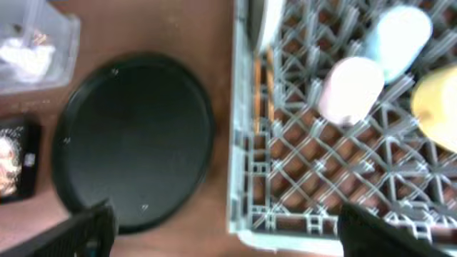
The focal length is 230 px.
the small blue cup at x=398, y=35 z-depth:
0.277 m.
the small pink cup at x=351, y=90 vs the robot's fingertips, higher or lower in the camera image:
Higher.
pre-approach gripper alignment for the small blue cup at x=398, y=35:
0.206 m to the right, 0.058 m up.
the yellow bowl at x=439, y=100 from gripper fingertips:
0.314 m.
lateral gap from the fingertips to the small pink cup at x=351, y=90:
0.149 m to the right.
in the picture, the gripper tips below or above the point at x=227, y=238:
Above.
